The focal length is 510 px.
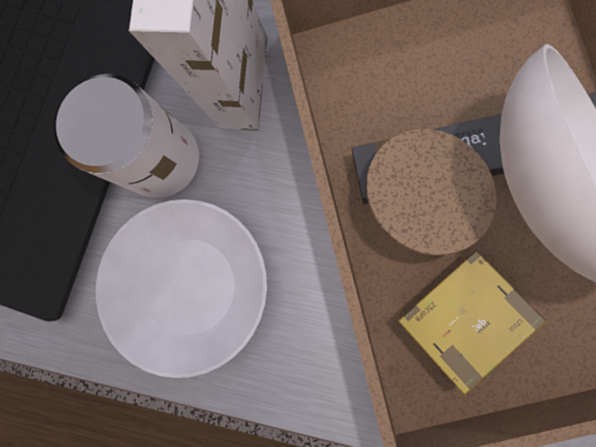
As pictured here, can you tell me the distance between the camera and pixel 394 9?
1.517 ft

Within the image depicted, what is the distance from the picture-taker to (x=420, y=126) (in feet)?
1.460

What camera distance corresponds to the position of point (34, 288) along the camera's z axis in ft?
1.532

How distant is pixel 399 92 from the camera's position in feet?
1.482

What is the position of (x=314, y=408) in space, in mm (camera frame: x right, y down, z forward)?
(14, 156, 430)

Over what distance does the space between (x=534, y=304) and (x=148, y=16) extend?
0.356 m

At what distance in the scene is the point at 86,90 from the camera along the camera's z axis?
14.77 inches

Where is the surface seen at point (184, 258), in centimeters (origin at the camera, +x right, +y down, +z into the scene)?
(-10.0, 3.1, 45.9)

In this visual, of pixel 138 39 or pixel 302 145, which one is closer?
pixel 138 39

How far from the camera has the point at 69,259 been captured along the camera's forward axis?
466 mm

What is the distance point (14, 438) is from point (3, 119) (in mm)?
640

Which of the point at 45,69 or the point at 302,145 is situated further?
the point at 45,69

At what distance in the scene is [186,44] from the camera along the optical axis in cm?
30.8

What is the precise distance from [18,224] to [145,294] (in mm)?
136

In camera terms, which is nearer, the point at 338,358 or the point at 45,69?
the point at 338,358

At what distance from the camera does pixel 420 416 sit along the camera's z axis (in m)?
0.414

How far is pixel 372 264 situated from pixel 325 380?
105mm
